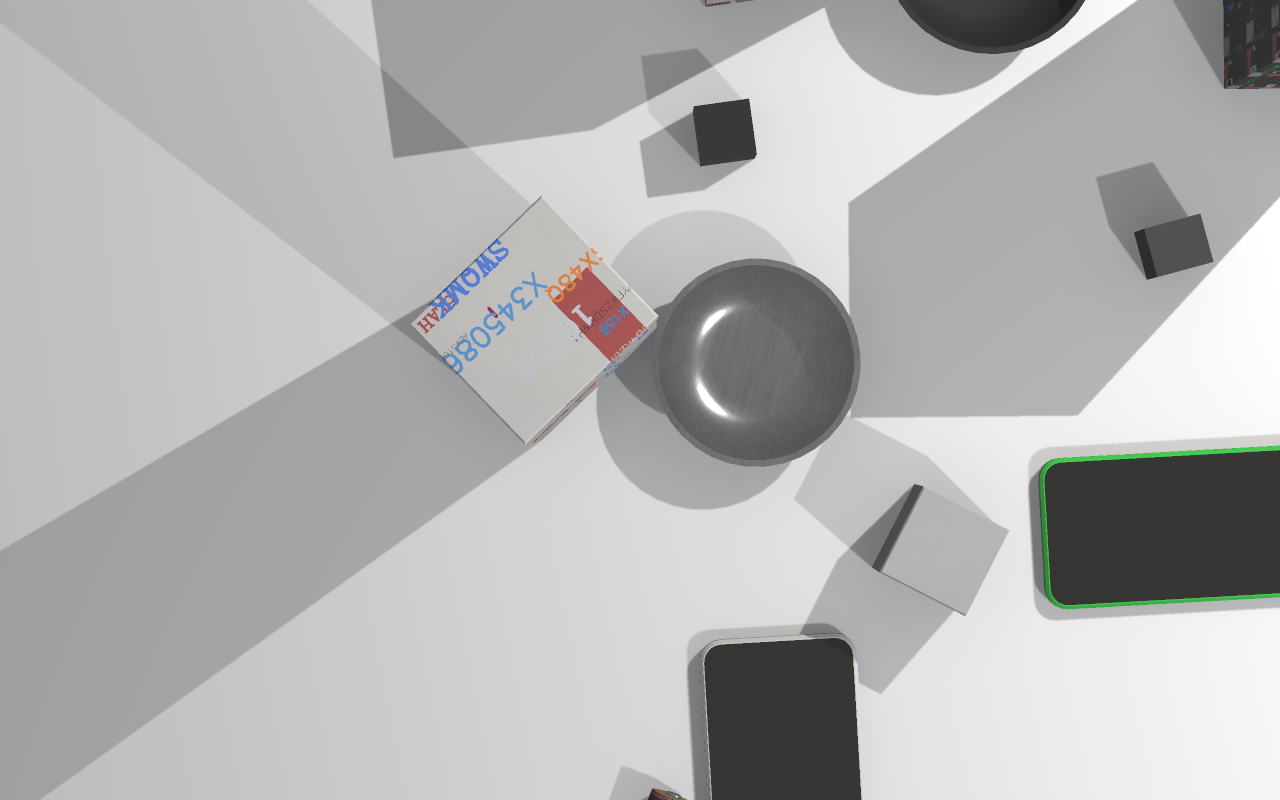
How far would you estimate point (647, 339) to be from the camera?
4.376 ft

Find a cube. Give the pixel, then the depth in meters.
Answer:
[940, 549], 1.290 meters

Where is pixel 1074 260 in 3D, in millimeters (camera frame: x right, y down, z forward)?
(203, -65, 1334)

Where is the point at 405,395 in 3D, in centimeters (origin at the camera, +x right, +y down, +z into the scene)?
(-10.9, -0.2, 133.4)

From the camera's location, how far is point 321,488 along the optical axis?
133.3 centimetres

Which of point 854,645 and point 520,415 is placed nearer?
point 520,415

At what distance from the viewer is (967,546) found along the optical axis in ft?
4.231

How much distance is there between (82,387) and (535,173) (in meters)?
0.234

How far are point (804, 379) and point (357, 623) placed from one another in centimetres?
23.7

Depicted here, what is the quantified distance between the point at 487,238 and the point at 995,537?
0.895ft

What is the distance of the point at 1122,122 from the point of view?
133.4 cm

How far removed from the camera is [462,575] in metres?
1.333

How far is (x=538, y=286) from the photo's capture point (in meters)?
1.135

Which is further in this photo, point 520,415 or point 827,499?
point 827,499

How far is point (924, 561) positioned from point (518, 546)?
0.624ft

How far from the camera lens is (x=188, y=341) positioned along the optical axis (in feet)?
4.376

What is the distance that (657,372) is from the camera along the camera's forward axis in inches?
51.48
